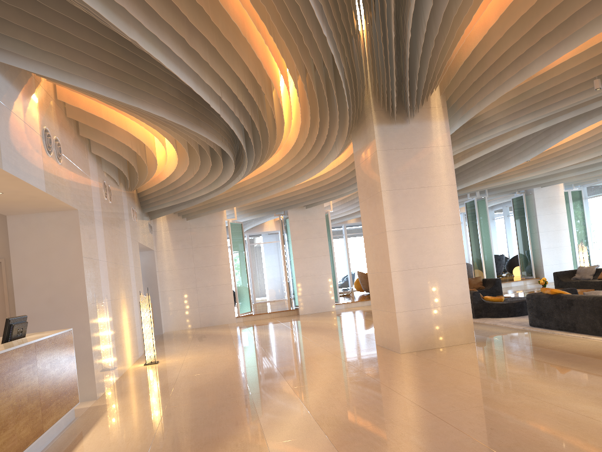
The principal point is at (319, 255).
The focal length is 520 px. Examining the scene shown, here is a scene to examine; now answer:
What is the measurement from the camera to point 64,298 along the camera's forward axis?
278 inches

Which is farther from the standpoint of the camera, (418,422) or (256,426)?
(256,426)

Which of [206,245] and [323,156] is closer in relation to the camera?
[323,156]

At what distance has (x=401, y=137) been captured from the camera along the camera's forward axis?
26.6 feet

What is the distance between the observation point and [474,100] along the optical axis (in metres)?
7.78

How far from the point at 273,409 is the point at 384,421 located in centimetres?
136

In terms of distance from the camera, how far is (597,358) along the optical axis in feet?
20.2

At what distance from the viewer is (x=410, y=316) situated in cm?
799

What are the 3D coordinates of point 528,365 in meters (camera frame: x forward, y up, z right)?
(6.16, -1.30, 2.48)

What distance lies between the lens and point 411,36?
6461 mm

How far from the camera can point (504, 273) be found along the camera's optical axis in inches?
969

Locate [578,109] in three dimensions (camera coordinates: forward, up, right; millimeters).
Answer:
(8756, 2456, 4362)

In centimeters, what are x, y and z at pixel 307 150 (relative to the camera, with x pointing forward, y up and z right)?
(1043, 210, -24)

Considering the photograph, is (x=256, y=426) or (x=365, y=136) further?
(x=365, y=136)

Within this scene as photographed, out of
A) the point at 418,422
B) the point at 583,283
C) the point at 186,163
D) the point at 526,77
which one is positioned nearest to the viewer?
the point at 418,422

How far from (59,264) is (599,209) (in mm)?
19125

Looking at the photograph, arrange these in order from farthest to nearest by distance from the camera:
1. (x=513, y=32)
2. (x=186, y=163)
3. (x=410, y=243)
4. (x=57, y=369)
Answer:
(x=186, y=163), (x=410, y=243), (x=513, y=32), (x=57, y=369)

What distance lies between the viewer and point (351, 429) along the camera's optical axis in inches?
178

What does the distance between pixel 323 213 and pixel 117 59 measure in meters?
12.4

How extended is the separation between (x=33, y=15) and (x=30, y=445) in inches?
148

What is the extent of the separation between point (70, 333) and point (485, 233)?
1624 cm

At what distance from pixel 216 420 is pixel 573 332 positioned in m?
5.62

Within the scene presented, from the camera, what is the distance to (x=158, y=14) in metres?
4.63
